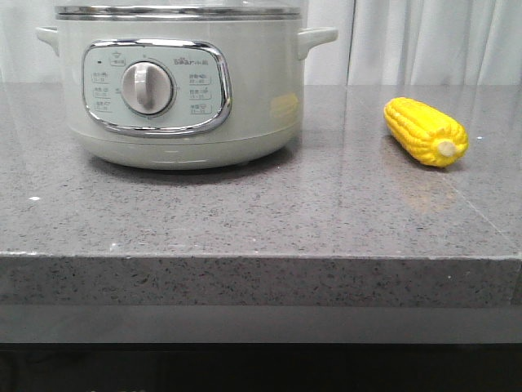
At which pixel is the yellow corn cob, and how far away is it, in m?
(429, 135), 0.366 m
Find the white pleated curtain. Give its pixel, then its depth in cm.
(377, 42), 81.3 cm
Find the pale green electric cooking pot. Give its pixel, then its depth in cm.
(143, 94), 29.7 cm
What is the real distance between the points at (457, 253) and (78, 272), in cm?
24.1
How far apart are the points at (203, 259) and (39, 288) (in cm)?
11.0
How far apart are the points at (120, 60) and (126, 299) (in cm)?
17.8
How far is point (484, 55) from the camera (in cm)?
81.3
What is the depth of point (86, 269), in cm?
25.7
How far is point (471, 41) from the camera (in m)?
0.832
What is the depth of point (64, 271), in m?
0.257
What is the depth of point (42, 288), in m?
0.262
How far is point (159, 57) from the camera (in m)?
0.303
